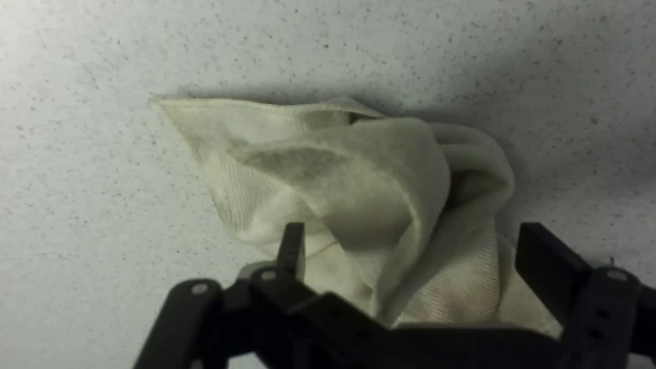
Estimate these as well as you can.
Compute the depth of the surface at (136, 221) in camera coordinates. Use metres.
Answer:
0.249 m.
Is distance camera to the surface at (243, 17) smaller than 0.072 m?
Answer:
No.
What depth would a depth sensor at the camera report for the surface at (119, 43), in metres?
Answer:
0.190 m.
Give me the depth of the surface at (430, 120). Use metres.
Answer:
0.195 m.
i need the depth for the surface at (45, 13)
Use metres.
Answer:
0.185 m.
